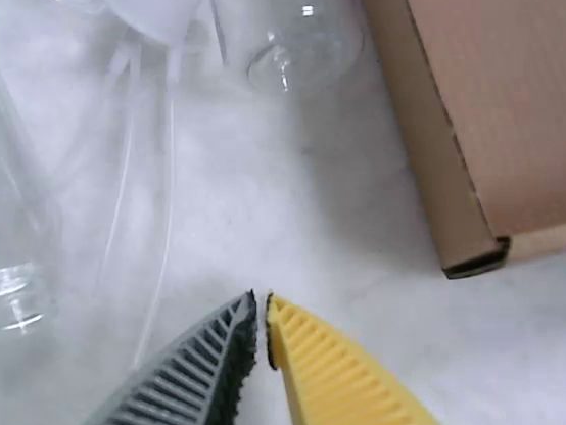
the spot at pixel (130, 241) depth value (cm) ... 16.1
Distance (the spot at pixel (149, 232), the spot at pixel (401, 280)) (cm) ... 8.8
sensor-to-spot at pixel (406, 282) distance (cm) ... 15.4
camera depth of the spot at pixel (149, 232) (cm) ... 16.1
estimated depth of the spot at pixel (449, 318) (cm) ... 15.1
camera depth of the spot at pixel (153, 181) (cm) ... 16.4
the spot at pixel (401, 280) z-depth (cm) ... 15.4
